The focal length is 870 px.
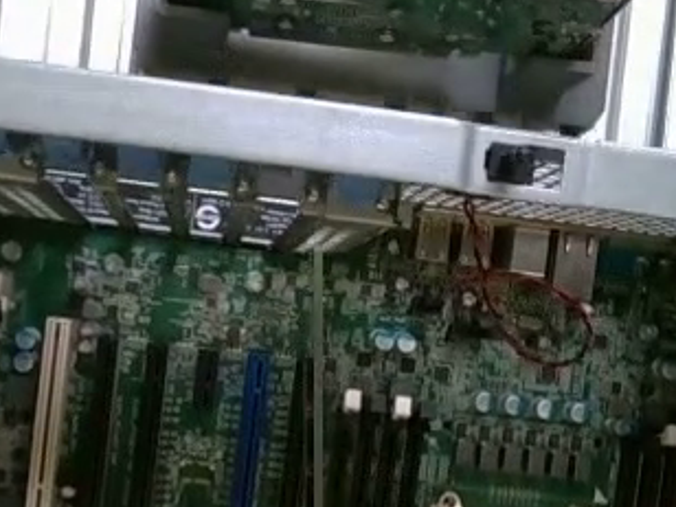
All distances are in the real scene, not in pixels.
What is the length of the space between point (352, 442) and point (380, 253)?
0.263 feet

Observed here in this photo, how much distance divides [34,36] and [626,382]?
0.964 ft

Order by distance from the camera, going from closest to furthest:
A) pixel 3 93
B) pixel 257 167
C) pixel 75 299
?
pixel 3 93 → pixel 257 167 → pixel 75 299

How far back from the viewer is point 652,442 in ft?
1.251

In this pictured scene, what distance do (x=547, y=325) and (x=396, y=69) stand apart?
12.8 centimetres

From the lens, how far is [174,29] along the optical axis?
0.360 metres

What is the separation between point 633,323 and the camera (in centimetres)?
38.6

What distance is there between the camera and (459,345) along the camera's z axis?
0.372 m

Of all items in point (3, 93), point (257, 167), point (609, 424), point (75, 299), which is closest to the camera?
point (3, 93)

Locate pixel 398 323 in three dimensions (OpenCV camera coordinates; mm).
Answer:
(25, 30, 369)

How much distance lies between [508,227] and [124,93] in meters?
0.196

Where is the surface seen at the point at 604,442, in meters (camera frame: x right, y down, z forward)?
(0.115, 0.082, 0.379)

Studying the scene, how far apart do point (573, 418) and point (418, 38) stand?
17.0cm

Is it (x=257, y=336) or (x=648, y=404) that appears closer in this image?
(x=257, y=336)

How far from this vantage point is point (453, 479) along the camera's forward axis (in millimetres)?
367

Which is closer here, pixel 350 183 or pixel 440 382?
pixel 350 183

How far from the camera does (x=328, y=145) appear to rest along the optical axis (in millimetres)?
216

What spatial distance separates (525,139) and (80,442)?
0.711 ft

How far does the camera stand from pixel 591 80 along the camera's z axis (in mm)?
407

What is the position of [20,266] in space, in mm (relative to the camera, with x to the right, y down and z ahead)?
(-130, 5, 345)

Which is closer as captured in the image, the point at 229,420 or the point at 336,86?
the point at 229,420

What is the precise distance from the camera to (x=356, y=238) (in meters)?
0.294

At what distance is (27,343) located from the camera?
33.7cm
